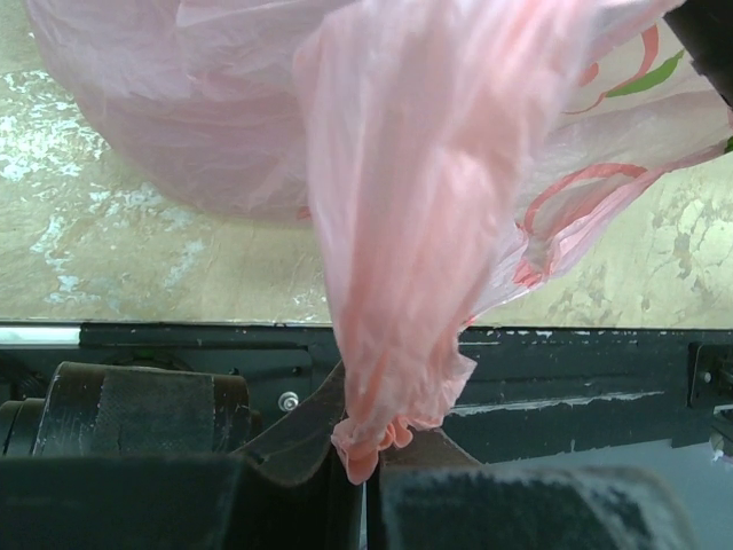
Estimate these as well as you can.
[INFO] deeper object, the point at (273,456) vs the point at (640,209): the point at (640,209)
[INFO] the point at (134,499) to the bag at (418,228) straight line: 0.060 m
[INFO] sensor-to-bag at (418,228) distance: 0.083 m
